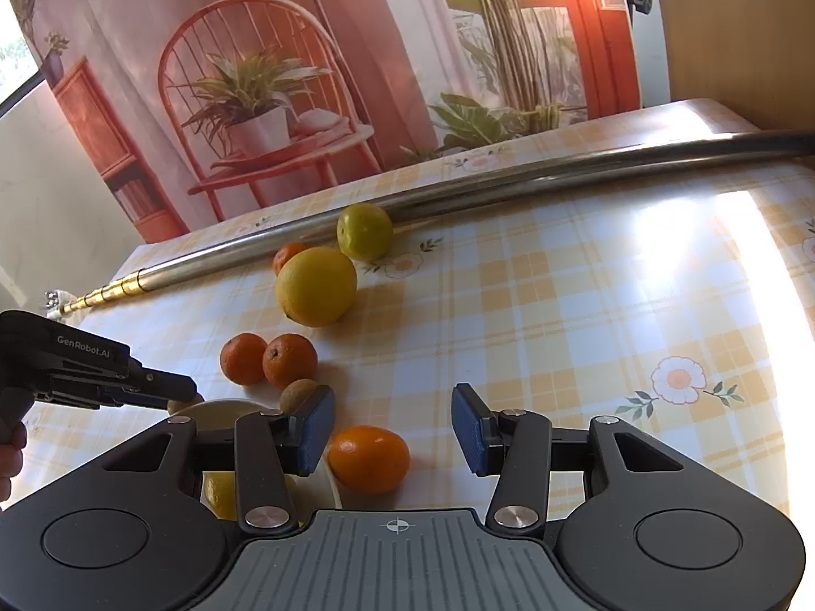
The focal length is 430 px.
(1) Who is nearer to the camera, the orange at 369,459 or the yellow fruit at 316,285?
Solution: The orange.
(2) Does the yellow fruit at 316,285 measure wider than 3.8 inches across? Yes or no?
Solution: No.
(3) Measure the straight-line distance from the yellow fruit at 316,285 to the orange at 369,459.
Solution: 0.135 metres.
